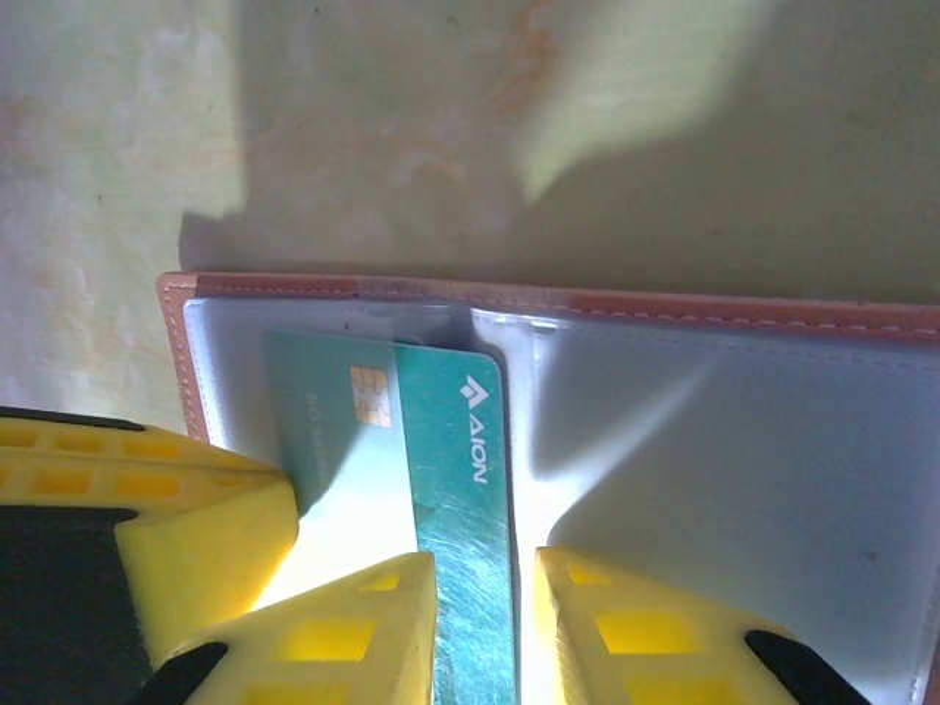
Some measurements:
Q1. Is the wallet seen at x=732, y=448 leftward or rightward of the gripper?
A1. Right

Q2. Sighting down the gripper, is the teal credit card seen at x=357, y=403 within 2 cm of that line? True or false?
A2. False

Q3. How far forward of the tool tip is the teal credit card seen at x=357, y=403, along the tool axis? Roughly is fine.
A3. Approx. 1 in

